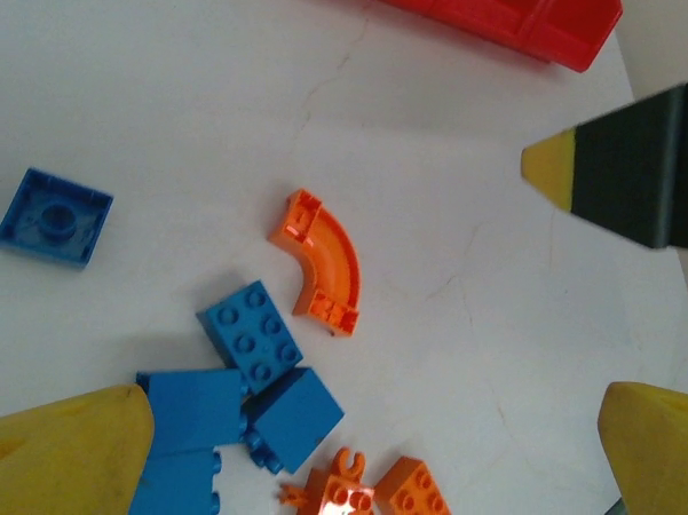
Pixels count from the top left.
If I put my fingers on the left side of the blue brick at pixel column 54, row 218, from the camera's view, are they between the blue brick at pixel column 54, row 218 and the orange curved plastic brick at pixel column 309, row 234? No
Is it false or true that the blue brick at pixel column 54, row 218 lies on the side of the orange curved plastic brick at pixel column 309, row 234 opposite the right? True
